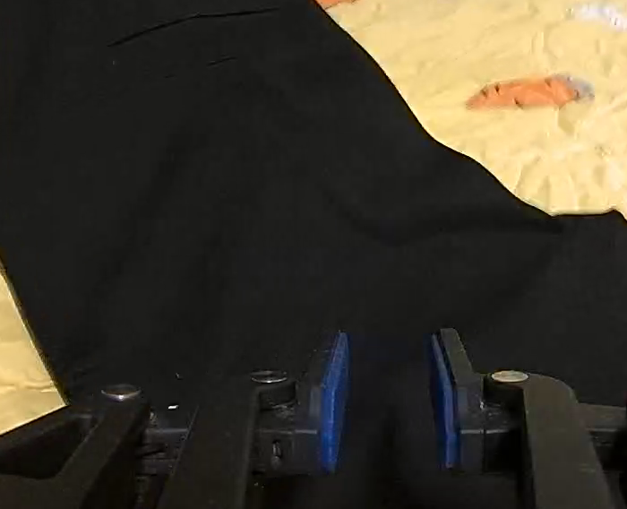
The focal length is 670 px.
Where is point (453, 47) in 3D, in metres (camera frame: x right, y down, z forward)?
(0.106, -0.159, 0.491)

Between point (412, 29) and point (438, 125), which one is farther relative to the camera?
point (412, 29)

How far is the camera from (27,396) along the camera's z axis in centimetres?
21.6

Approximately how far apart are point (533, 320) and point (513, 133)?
0.569 feet

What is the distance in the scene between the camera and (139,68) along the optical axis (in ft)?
0.658

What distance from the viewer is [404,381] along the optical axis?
0.663ft

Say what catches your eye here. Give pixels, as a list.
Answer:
- black pants (234, 162)

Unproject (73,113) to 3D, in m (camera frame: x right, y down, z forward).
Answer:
(-0.072, -0.040, 0.187)

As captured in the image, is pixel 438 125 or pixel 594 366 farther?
pixel 438 125

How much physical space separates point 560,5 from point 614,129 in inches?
10.91

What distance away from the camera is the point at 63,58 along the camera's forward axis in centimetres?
18.2

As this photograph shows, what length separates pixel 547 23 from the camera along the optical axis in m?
0.544

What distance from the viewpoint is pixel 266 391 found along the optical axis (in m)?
0.098

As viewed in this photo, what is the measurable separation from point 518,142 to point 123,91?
0.816ft

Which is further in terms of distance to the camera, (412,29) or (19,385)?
(412,29)

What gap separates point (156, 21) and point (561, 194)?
0.720 feet

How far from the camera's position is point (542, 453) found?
74 mm

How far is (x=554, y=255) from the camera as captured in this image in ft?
0.886
